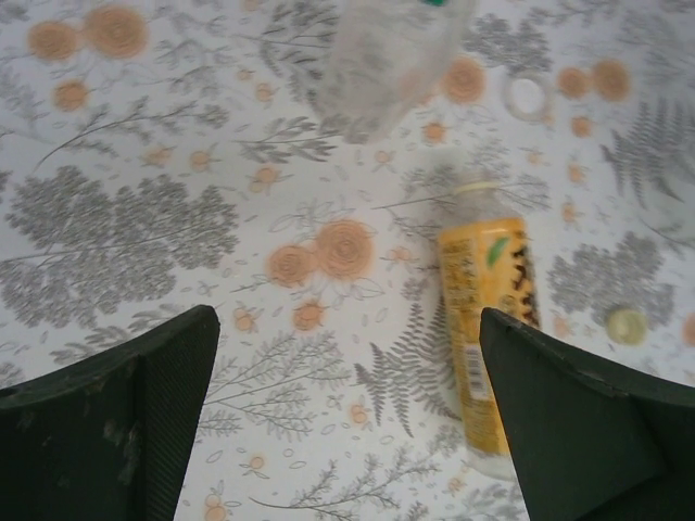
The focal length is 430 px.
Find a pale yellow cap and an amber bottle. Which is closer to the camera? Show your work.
Pale yellow cap: pixel (627, 325), depth ~ 36.6 cm
Amber bottle: pixel (470, 291), depth ~ 28.5 cm
Compare the depths: 28.5 < 36.6
Closer: amber bottle
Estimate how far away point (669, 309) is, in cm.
37.6
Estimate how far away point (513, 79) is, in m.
0.357
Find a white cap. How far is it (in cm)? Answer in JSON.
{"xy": [527, 96], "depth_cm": 35.9}
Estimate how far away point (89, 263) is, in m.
0.282
